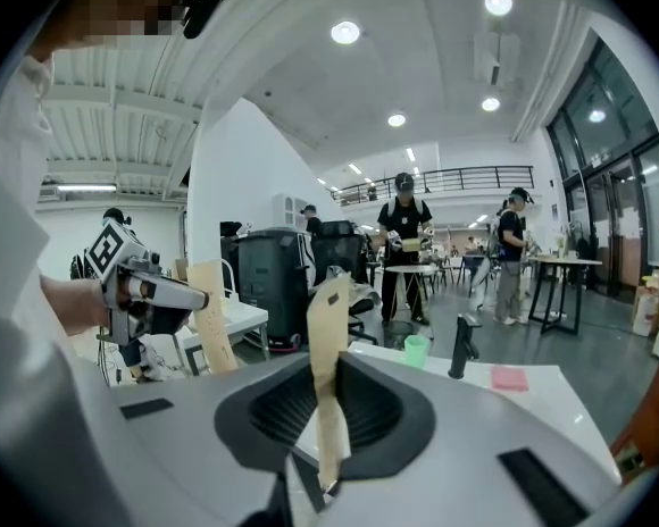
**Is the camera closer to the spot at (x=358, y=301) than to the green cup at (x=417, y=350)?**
No

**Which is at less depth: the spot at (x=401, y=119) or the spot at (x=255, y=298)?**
The spot at (x=255, y=298)

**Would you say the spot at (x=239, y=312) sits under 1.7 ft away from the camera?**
No

